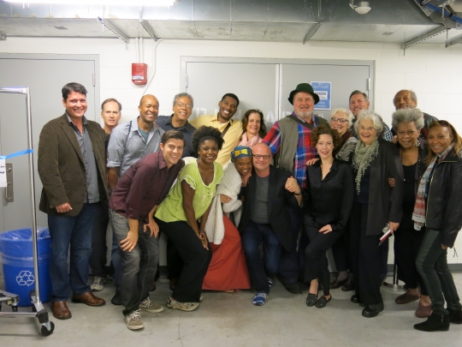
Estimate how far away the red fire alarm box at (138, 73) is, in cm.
434.4
